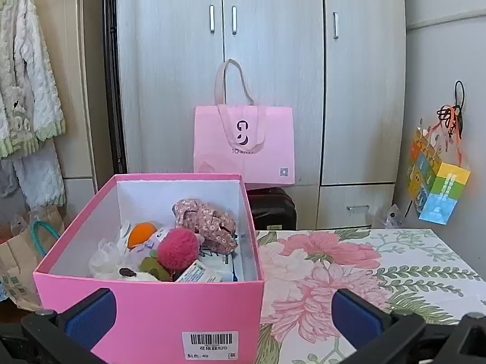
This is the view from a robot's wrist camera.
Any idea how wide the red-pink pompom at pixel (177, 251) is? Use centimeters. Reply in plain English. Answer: The width across the red-pink pompom at pixel (177, 251) works out to 5.7 cm.
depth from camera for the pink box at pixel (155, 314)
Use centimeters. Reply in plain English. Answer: The pink box at pixel (155, 314) lies at roughly 27.8 cm from the camera.
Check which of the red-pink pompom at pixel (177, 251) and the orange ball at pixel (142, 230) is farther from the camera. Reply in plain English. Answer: Of the pair the red-pink pompom at pixel (177, 251) and the orange ball at pixel (142, 230), the one farther out is the orange ball.
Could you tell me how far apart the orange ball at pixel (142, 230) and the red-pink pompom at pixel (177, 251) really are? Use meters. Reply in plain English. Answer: The actual distance between the orange ball at pixel (142, 230) and the red-pink pompom at pixel (177, 251) is close to 0.125 m.
